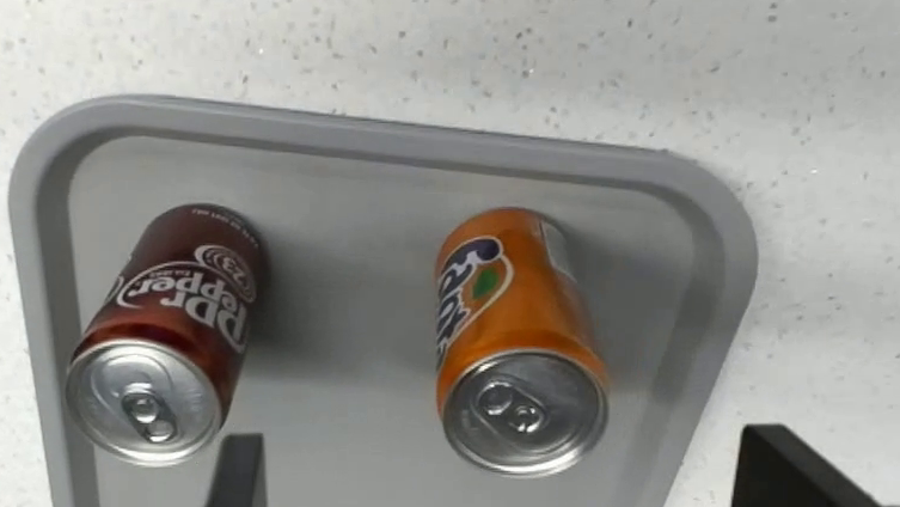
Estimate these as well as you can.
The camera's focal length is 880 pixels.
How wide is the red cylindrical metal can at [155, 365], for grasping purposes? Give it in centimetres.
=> roughly 5.2 centimetres
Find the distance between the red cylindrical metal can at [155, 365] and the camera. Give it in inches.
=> roughly 11.2 inches
